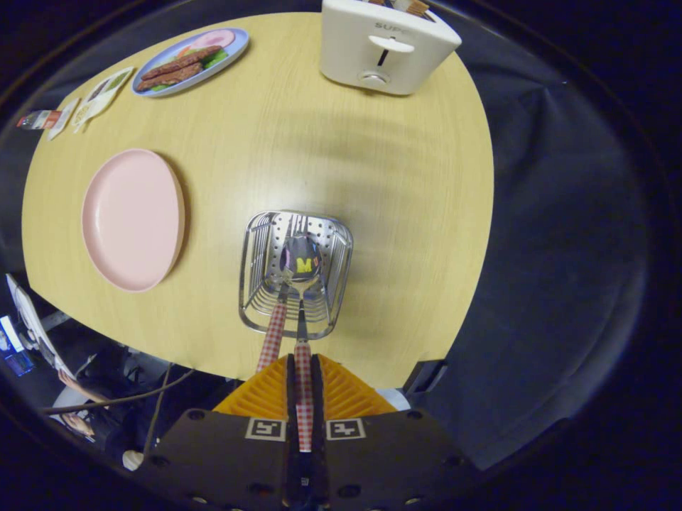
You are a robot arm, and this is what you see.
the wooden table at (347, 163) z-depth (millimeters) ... 244
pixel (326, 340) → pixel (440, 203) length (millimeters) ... 257
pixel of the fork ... (273, 337)
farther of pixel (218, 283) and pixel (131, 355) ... pixel (131, 355)
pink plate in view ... Y
